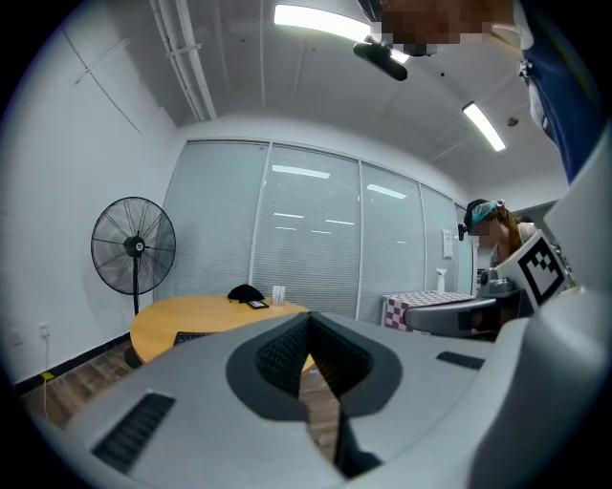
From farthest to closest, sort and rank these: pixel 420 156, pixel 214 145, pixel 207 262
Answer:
1. pixel 420 156
2. pixel 214 145
3. pixel 207 262

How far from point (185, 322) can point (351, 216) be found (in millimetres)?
1608

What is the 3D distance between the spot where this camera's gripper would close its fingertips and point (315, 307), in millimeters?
1356

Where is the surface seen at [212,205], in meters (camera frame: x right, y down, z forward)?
(-0.943, -0.386, 1.263)

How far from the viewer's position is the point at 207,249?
1.208m

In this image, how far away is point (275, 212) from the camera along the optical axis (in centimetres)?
137.8

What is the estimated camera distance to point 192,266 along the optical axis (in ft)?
3.803

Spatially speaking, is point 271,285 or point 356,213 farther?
point 356,213

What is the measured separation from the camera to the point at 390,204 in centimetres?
167.9

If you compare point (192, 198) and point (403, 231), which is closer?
point (192, 198)

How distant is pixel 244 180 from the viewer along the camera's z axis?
53.32 inches

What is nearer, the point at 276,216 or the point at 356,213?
the point at 276,216

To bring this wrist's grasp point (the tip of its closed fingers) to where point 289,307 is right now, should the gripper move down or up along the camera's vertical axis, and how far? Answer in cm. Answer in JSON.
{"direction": "down", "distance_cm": 40.0}

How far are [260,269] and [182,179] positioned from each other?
4.425ft

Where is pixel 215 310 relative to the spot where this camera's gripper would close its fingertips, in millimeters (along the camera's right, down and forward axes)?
(-529, 324, 586)

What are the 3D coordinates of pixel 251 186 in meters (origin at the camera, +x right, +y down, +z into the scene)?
(-0.568, -0.592, 1.363)

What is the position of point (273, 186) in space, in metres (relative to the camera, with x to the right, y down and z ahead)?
(-0.356, -0.596, 1.403)

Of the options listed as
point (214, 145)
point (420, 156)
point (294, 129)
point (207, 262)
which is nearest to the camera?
point (207, 262)

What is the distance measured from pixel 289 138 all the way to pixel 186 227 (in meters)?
1.520

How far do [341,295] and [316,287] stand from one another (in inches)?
11.17

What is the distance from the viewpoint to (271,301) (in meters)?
1.068

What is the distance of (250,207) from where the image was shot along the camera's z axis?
1.335m

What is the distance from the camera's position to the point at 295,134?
5.016 ft

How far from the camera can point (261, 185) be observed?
137.7 cm

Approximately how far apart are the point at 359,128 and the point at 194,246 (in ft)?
8.594

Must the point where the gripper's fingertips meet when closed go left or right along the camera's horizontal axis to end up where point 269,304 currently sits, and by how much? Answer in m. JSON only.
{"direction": "left", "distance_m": 0.292}

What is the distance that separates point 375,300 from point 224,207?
1881mm
